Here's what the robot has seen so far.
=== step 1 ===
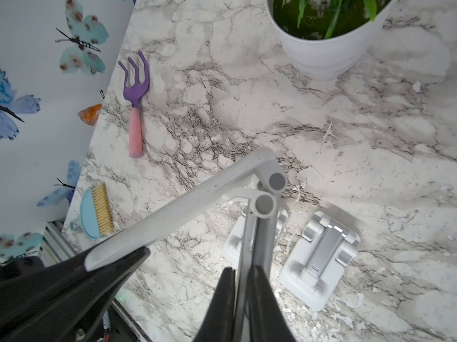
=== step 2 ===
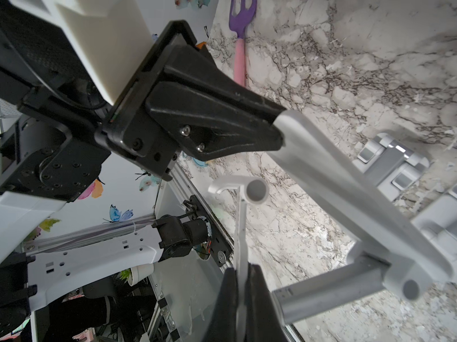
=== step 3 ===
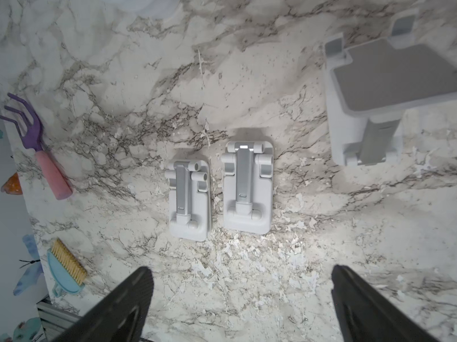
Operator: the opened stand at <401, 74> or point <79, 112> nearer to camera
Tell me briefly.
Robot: The opened stand at <401, 74>, by the look of it.
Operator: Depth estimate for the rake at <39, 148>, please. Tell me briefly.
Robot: Estimated at 41 cm.
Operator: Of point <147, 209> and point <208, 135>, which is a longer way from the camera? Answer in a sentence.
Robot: Point <147, 209> is further.
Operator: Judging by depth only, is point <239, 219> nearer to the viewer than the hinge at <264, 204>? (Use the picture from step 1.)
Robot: No.
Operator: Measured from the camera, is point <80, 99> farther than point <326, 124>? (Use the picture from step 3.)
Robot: Yes.
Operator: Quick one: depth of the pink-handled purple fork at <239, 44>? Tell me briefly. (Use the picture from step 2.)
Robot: Close to 40 cm.
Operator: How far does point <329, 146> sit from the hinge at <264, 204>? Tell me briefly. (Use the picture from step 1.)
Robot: 23 cm
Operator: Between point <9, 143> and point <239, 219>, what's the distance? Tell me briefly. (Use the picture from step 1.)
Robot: About 54 cm apart.
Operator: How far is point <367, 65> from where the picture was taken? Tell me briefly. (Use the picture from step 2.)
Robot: Around 25 cm.
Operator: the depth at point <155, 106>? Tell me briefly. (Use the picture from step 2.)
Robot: 10 cm or so.
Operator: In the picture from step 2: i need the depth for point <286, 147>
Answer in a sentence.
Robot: I'd say 10 cm.
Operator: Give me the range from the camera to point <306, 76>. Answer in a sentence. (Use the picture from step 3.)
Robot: Point <306, 76> sits about 21 cm away.
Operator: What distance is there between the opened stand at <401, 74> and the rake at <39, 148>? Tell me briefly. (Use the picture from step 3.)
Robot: Around 58 cm.
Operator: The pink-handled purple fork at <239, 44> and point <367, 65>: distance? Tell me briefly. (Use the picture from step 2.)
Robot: Approximately 25 cm.
